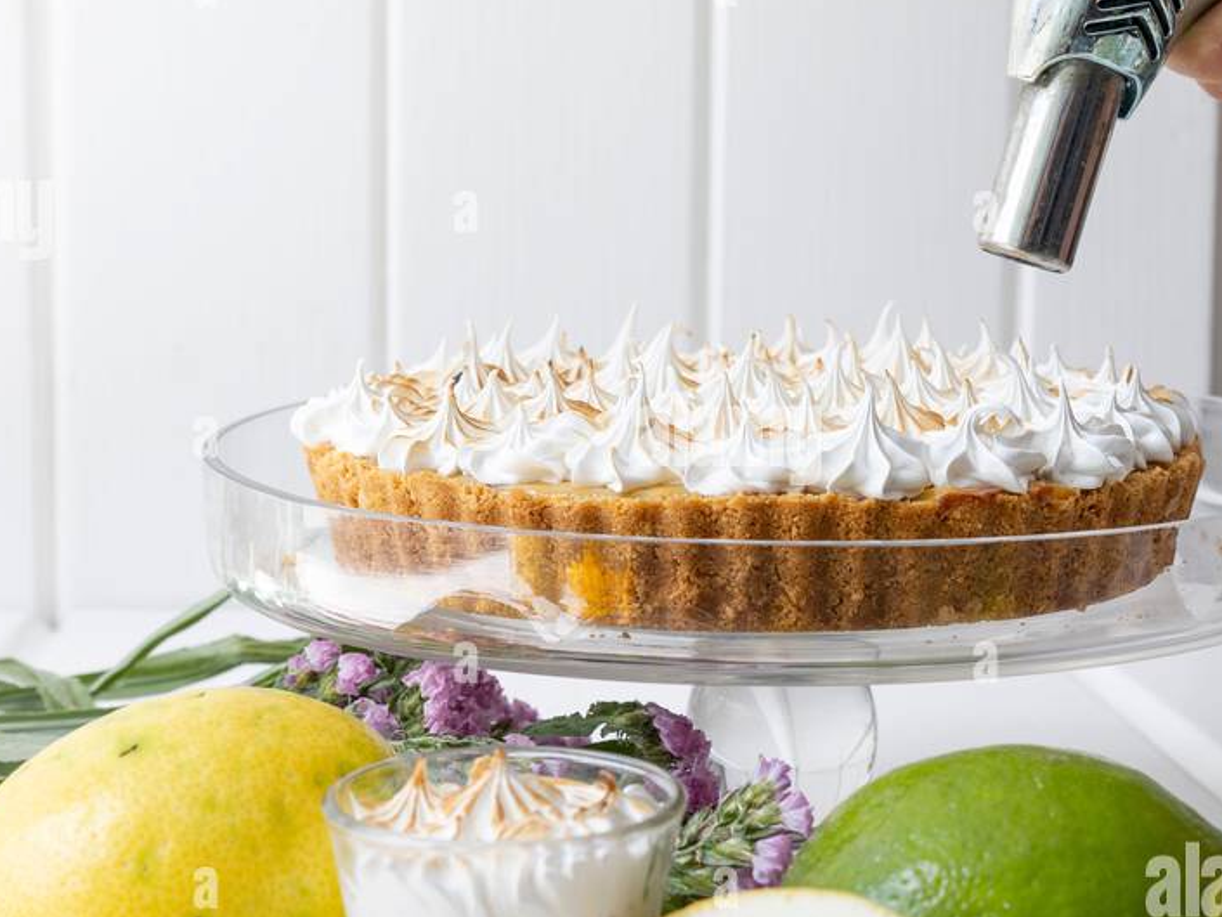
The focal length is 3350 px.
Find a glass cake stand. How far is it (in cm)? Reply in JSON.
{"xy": [763, 588], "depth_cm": 70.3}
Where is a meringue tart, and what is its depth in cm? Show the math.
Location: (763, 477)
Edges: (309, 463), (1189, 484)
Size in pixels = √((1189 − 309)² + (484 − 463)²) = 880 px
Physical size ≈ 19.9 cm
Depth = focal length × physical size ÷ size in pixels = 3350 × 19.9 ÷ 880 = 75.8 cm
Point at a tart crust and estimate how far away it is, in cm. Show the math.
Location: (761, 545)
Edges: (335, 538), (1174, 552)
Size in pixels = √((1174 − 335)² + (552 − 538)²) = 839 px
Physical size ≈ 18.1 cm
Depth = focal length × physical size ÷ size in pixels = 3350 × 18.1 ÷ 839 = 72.3 cm
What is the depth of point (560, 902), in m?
0.556
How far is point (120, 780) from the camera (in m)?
0.603
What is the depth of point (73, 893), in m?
0.592
